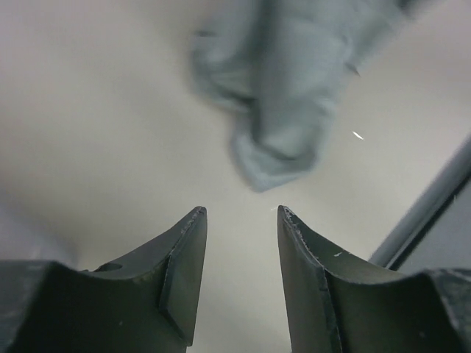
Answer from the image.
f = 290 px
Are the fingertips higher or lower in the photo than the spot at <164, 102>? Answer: lower
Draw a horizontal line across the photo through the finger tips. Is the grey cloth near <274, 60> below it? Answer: no
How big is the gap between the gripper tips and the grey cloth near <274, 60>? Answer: 19.3 centimetres
